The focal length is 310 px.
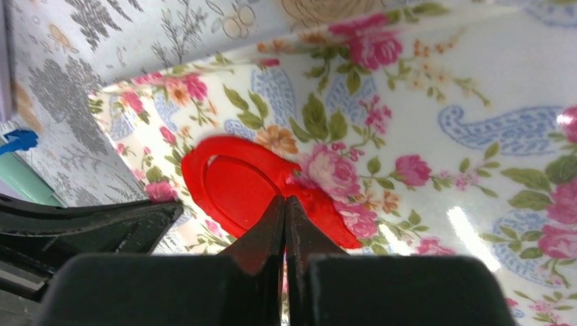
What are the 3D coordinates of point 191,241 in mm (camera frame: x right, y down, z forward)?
(-92, 74, 289)

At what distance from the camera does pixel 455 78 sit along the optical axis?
3.93 inches

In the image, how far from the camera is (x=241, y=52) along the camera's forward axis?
12.0 cm

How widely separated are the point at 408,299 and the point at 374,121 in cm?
9.9

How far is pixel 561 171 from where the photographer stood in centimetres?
10.1

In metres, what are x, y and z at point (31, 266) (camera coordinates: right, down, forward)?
(-0.159, 0.064, 0.187)

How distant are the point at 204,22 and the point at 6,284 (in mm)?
191

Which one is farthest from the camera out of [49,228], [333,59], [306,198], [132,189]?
[132,189]

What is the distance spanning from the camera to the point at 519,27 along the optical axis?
8.6 centimetres

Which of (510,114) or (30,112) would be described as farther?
(30,112)

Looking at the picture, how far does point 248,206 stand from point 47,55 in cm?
19.1

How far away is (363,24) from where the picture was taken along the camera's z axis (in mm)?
91

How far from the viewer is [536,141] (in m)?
0.099

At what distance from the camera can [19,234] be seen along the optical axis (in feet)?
0.601

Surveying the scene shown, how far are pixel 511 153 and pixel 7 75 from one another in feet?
1.248

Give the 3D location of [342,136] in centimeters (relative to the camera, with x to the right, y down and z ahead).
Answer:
(2.4, -1.2, 13.5)

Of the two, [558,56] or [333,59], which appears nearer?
[558,56]

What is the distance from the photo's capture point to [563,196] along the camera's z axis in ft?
0.344

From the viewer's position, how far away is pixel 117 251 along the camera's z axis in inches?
9.07

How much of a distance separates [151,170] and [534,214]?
236mm

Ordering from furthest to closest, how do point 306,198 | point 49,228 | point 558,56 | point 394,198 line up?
1. point 49,228
2. point 306,198
3. point 394,198
4. point 558,56

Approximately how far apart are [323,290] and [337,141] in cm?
10.9

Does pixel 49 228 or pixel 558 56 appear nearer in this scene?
pixel 558 56
